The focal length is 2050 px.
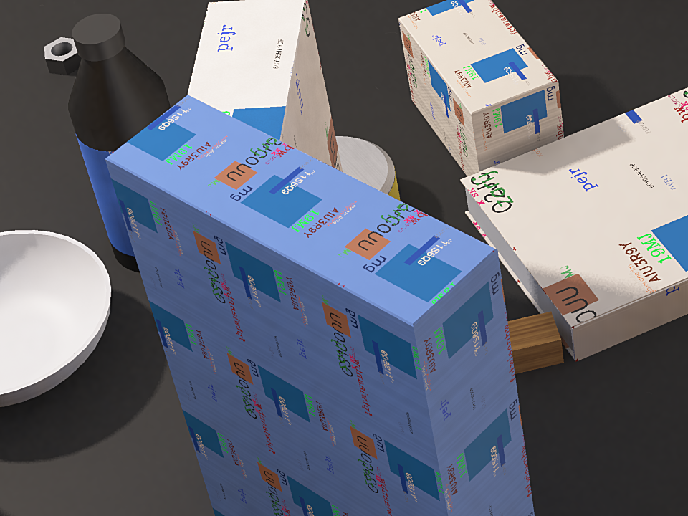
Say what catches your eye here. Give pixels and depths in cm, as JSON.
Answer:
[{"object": "block", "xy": [534, 342], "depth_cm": 121.1}, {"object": "box", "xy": [479, 83], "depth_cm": 130.8}]

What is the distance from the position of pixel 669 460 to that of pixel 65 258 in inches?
16.26

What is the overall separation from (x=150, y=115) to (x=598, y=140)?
28.9 centimetres

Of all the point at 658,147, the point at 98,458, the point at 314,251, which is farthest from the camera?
the point at 658,147

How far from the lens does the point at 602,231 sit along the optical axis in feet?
4.123

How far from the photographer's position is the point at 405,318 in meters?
0.875

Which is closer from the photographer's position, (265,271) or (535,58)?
(265,271)

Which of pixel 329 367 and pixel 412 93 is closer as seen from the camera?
pixel 329 367

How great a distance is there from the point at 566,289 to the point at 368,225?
0.330m

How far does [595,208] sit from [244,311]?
362 mm

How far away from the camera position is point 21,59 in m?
1.526

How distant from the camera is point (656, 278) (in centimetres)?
122.1

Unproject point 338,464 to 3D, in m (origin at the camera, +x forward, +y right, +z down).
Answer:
(1.009, -0.003, 0.101)

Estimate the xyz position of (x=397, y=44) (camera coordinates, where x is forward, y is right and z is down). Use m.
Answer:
(1.470, 0.038, -0.153)

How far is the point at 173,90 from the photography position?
1.471 metres

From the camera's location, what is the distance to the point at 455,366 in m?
0.910

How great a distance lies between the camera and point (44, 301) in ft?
4.339

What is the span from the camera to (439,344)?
2.930 ft
